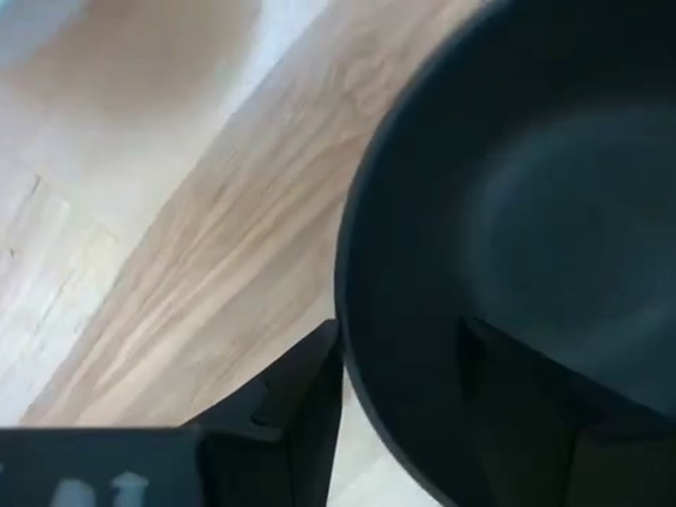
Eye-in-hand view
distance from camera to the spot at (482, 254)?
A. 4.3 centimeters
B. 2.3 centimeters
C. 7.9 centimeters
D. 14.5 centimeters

D.

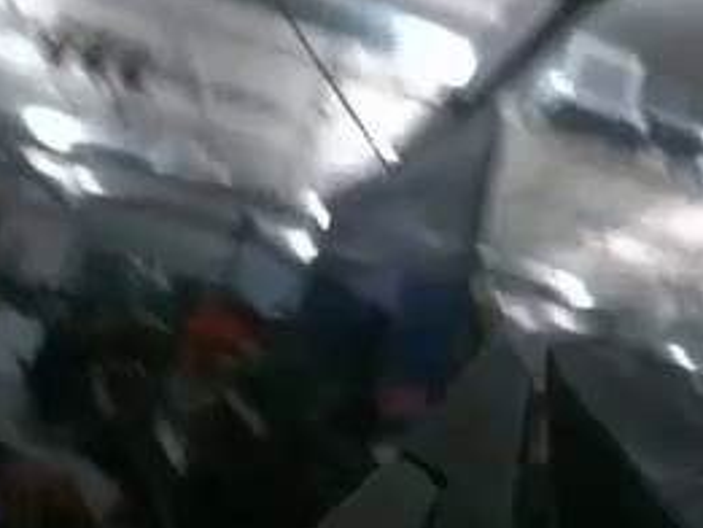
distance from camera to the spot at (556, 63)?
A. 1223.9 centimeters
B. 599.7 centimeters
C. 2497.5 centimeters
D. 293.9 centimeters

D.

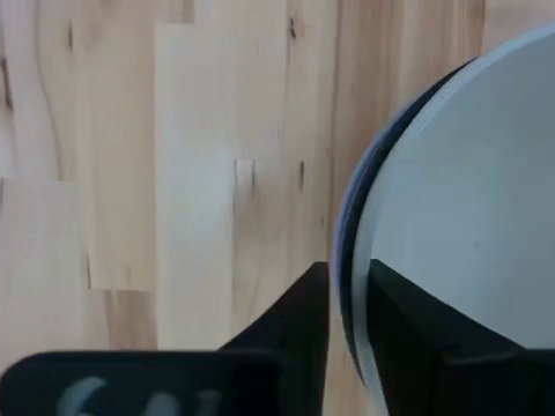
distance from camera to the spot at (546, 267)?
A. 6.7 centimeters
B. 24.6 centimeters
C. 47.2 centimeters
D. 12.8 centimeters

D.

